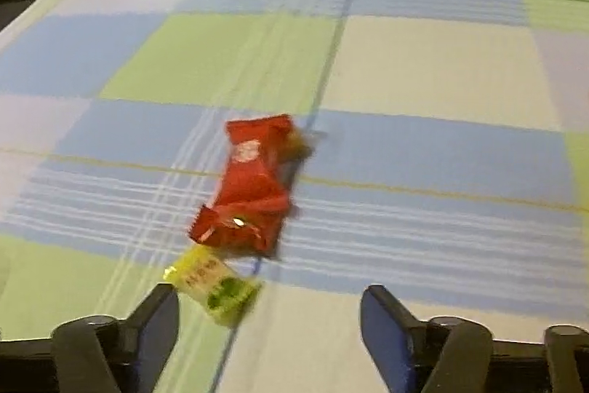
Operator: Which way should the yellow candy packet at pixel <198, 271> slide to reach the farther side edge of the photo, right or left?
A: right
B: left
Robot: A: right
Operator: To set a sponge in the opposite half of the image from the yellow candy packet at pixel <198, 271>, should the robot put it in the right or left half?
A: left
B: right
Robot: B: right
